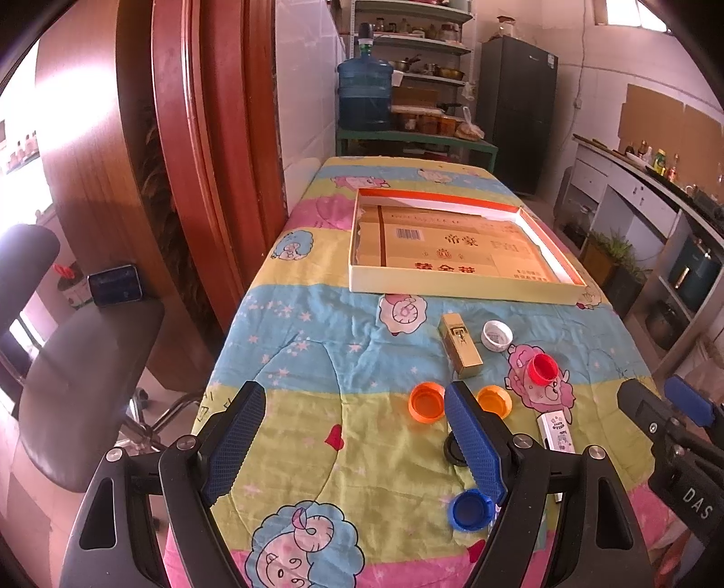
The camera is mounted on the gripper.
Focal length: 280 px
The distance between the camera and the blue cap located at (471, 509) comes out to 14 cm.
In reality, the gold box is 3 cm wide.
